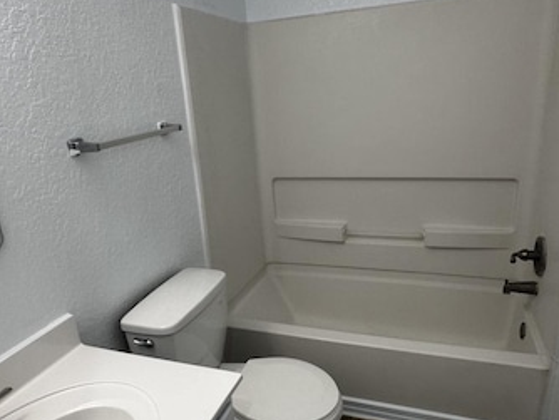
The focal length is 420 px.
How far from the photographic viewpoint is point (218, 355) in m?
1.53

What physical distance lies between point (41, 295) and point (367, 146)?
165cm

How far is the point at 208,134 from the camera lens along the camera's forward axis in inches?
73.3

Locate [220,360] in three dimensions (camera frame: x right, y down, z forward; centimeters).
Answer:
(-22, 57, 156)

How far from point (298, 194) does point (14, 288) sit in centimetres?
162

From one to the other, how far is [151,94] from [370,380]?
144cm

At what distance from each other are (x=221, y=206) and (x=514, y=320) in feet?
4.94

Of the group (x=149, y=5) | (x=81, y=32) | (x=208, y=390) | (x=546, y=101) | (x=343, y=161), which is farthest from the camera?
(x=343, y=161)

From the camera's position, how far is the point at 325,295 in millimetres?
2457

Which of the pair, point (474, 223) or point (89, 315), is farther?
point (474, 223)

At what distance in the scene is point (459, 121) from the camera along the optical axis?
2029mm

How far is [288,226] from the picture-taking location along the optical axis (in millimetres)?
2457

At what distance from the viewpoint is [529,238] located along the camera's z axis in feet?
6.64

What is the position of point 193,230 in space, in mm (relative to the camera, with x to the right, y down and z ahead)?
(-355, 89, 1744)

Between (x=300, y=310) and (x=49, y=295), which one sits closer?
(x=49, y=295)

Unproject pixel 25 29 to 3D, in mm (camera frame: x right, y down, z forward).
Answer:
(-610, -431, 1043)

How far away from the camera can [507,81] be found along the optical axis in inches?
75.6

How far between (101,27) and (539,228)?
186 centimetres

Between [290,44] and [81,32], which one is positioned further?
[290,44]

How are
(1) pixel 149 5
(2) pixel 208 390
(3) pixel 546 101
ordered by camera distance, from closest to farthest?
(2) pixel 208 390
(1) pixel 149 5
(3) pixel 546 101

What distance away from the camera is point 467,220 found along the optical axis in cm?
215

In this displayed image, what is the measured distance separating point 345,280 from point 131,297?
4.42ft

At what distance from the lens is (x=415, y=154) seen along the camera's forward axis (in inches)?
84.0
